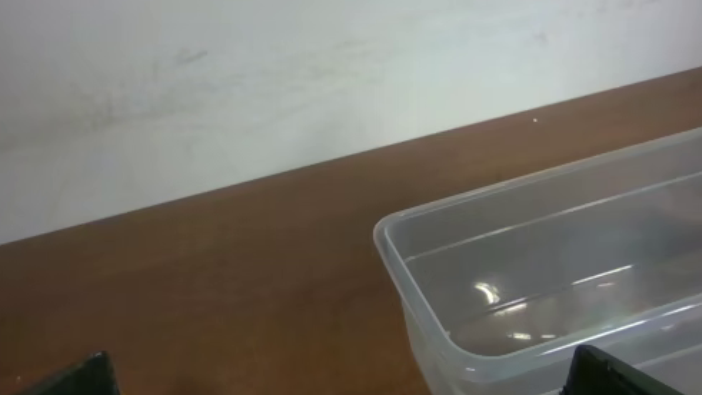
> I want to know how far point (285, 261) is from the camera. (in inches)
17.4 in, roughly.
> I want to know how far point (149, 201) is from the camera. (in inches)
23.7 in, roughly.
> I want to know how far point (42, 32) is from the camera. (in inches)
19.5 in, roughly.
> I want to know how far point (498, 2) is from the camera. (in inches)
23.2 in, roughly.
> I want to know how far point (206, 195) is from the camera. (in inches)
23.8 in, roughly.
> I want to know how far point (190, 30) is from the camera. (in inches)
20.8 in, roughly.
